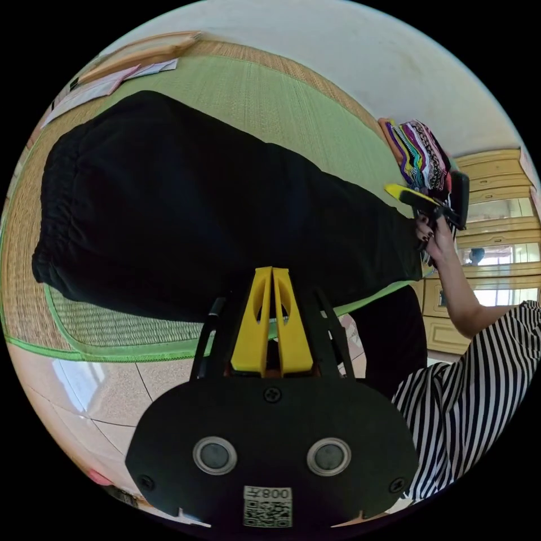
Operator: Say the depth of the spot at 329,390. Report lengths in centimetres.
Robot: about 5 centimetres
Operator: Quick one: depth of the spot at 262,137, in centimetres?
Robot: about 23 centimetres
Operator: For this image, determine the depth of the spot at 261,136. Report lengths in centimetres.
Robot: about 23 centimetres
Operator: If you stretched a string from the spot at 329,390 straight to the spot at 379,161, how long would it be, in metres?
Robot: about 0.82 metres
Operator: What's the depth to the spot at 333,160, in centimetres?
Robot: about 32 centimetres
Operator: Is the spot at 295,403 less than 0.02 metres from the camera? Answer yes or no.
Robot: no
